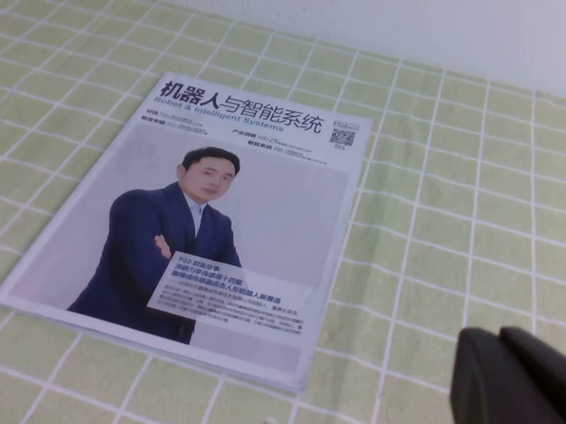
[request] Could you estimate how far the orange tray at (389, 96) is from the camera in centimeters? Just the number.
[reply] Not in view
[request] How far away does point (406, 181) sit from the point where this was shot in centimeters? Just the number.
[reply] 47.8
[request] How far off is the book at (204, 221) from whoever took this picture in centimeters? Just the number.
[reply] 42.2
